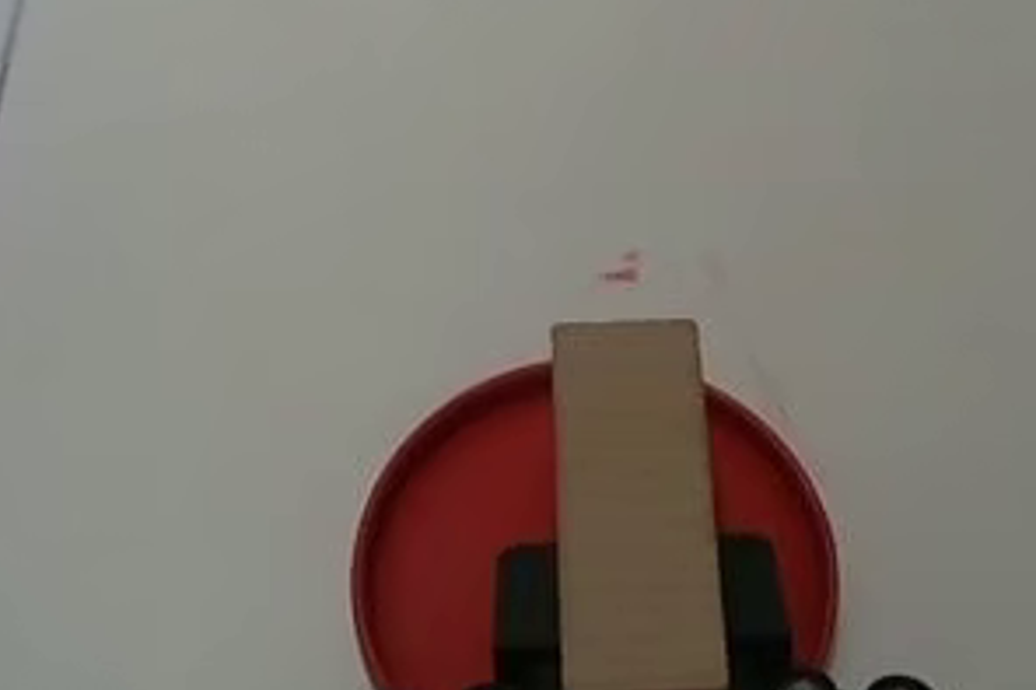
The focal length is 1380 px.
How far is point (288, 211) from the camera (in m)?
0.233
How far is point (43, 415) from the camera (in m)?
0.211
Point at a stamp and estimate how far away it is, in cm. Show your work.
Position in the image: (631, 516)
Edge pixels: (557, 543), (714, 536)
Span in pixels = √((714 − 557)² + (543 − 536)²) = 157 px
Physical span ≈ 1.9 cm
Depth = focal length × physical span ÷ span in pixels = 1380 × 1.9 ÷ 157 = 16.7 cm
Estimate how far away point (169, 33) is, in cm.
25.4
